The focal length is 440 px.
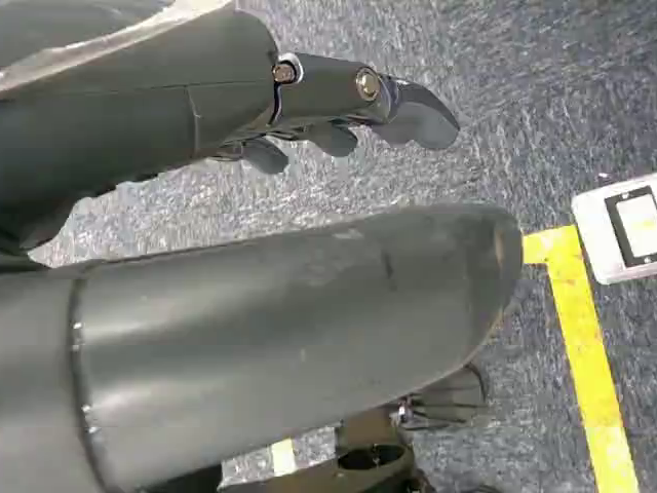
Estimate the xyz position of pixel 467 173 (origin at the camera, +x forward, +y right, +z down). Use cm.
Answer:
(65.4, 20.7, -10.9)

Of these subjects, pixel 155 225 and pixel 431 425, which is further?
pixel 155 225

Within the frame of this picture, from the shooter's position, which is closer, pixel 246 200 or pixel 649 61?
pixel 649 61

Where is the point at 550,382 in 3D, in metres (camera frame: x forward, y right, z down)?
(0.586, 0.300, 0.184)

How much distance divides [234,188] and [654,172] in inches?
26.21

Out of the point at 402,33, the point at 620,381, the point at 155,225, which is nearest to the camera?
the point at 620,381

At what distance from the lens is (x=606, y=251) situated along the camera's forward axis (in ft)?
1.848

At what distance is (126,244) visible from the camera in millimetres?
964

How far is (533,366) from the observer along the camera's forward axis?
59.7 centimetres

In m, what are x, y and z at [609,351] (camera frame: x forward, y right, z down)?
(0.558, 0.361, 0.135)

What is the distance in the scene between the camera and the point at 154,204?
0.941m

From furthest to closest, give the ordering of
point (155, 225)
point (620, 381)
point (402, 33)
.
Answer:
point (155, 225) > point (402, 33) > point (620, 381)

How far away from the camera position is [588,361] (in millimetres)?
568

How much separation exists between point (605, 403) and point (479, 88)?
46.6cm

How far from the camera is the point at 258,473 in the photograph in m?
0.785

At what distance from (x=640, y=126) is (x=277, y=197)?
0.555 m

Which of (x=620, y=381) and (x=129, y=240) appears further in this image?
(x=129, y=240)

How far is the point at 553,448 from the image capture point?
580 millimetres

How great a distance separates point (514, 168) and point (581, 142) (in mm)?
89

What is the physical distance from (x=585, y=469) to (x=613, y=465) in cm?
3.3

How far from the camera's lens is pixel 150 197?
37.49 inches

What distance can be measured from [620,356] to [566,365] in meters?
0.064

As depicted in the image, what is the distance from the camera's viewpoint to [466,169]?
656mm
